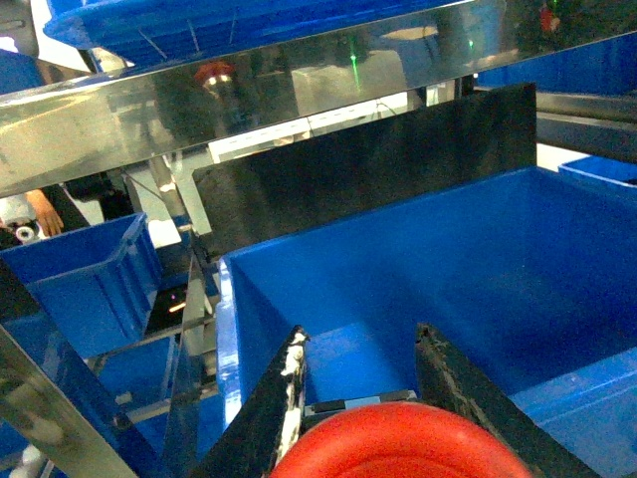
Please report the distance between the lens and the spot at pixel (399, 248). Use millimetres. Just the number.
559

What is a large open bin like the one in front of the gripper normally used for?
Holding or storing items

Tell me how far into the scene the spot at pixel (355, 358) sits, measured from the camera. Use millimetres. Just the number.
532

Depth check: which is nearer the camera, the spot located at (398, 453) or the spot at pixel (579, 128)?
spot located at (398, 453)

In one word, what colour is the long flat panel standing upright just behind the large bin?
Black

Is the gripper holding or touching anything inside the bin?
No, the gripper does not appear to be holding or touching anything in the bin.

Depth of the spot at pixel (328, 204) from the viewer (millimetres)? Just the number.
530

